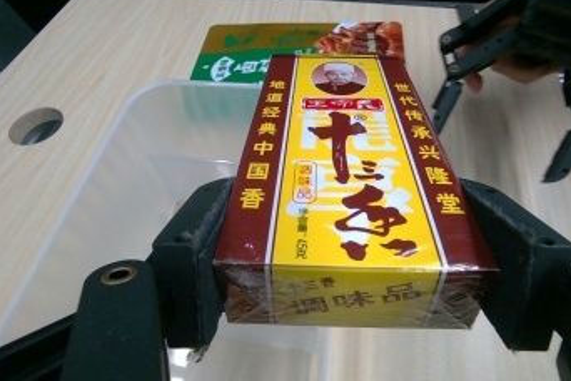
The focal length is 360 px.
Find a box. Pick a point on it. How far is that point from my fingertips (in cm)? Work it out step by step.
Where the fingertips would meet: pixel (343, 204), depth ≈ 11.4 cm
Box: pixel (353, 249), depth ≈ 7.3 cm
Ahead = object depth − fingertip depth = 7.3 − 11.4 = -4.1 cm
Right of the fingertips ≈ -0.1 cm
Down from the fingertips ≈ 0.6 cm
Total distance = √(ahead² + right² + down²) = √((-4.1)² + (-0.1)² + 0.6²) = 4.1 cm
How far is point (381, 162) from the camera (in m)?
0.096
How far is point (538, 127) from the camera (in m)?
0.340
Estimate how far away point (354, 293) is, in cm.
7.4
